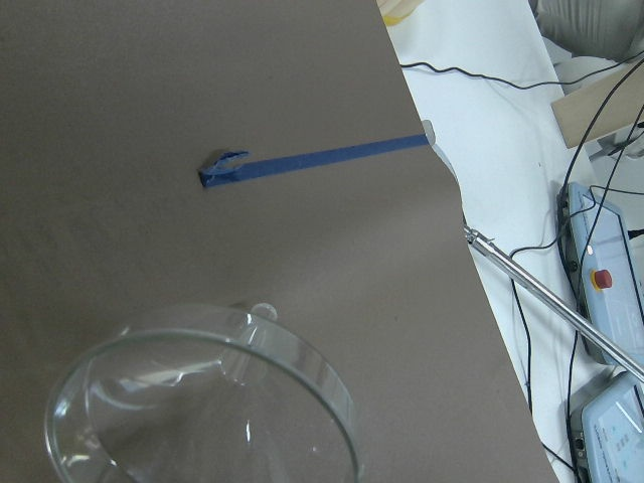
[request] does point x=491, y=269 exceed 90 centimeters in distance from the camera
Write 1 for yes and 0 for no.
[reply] 0
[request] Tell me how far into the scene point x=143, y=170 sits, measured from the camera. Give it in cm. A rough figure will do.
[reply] 24 centimeters
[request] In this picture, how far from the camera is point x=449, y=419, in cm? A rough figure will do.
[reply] 33 centimeters
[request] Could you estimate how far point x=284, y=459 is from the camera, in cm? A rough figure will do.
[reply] 24 centimeters
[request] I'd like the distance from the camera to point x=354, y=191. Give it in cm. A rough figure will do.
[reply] 33 centimeters
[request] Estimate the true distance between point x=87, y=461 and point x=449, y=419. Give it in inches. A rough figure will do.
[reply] 9 inches
